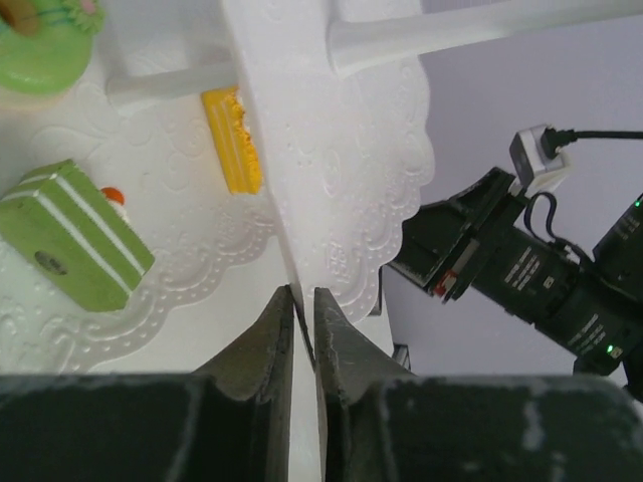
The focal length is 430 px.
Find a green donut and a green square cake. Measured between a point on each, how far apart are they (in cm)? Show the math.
Green donut: pixel (20, 40), depth ~ 15.9 cm
Green square cake: pixel (53, 216), depth ~ 16.4 cm
Offset in the image plane ~ 6.6 cm
Depth offset = 16.4 - 15.9 = 0.5 cm
Straight-line distance = sqrt(offset in the image plane**2 + depth offset**2) = sqrt(6.6**2 + 0.5**2) = 6.6 cm
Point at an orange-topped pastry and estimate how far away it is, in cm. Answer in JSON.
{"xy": [222, 102], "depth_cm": 27.9}
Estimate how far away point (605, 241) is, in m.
0.288
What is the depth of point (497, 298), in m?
0.309
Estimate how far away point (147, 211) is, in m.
0.240
